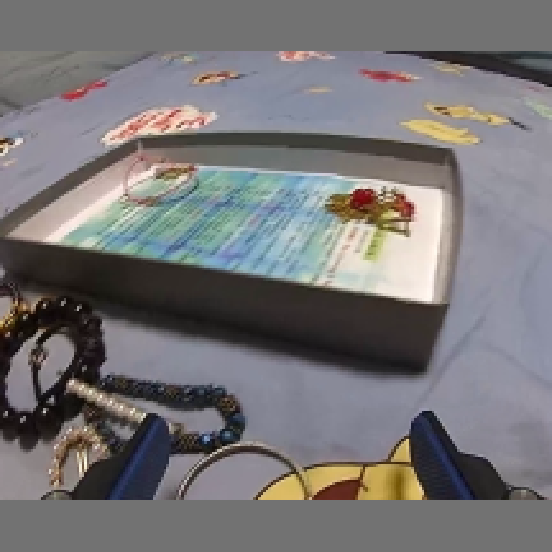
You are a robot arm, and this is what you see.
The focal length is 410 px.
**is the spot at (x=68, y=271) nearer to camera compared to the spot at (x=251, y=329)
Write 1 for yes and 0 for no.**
0

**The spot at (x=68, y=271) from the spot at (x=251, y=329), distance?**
My estimate is 4.6 in.

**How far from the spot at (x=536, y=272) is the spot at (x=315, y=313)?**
Best guess: 5.9 in.

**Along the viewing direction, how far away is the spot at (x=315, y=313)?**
Close to 6.2 in.

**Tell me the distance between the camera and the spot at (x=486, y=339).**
Close to 6.6 in.

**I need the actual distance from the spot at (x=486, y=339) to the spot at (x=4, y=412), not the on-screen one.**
9.3 in

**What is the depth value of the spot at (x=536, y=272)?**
Maybe 8.2 in.

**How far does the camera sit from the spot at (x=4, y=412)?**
It's about 6.3 in away.

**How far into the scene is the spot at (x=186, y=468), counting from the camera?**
Close to 5.5 in.

